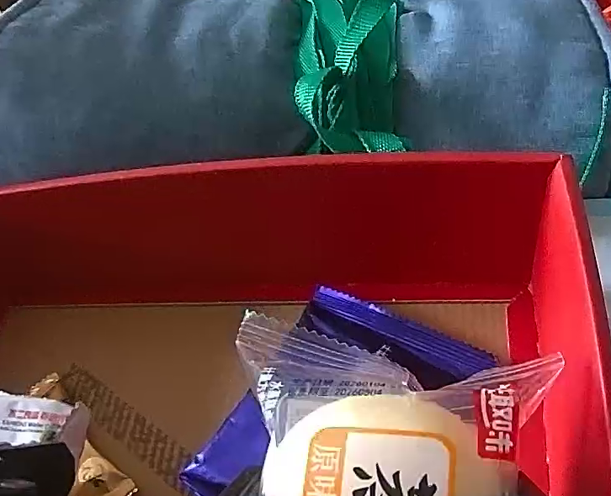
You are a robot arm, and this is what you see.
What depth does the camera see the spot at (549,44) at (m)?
0.283 m

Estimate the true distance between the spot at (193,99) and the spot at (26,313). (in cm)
13.2 cm

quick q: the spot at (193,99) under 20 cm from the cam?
no

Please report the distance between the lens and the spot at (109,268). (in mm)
270 mm

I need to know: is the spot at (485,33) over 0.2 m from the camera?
yes

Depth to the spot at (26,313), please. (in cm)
29.2 cm

